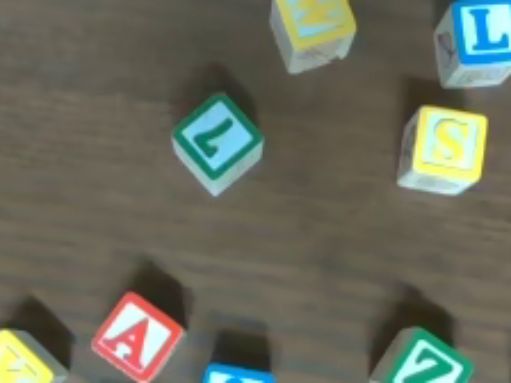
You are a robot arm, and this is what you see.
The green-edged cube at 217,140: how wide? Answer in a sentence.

The span of the green-edged cube at 217,140 from edge to edge is 3.2 centimeters.

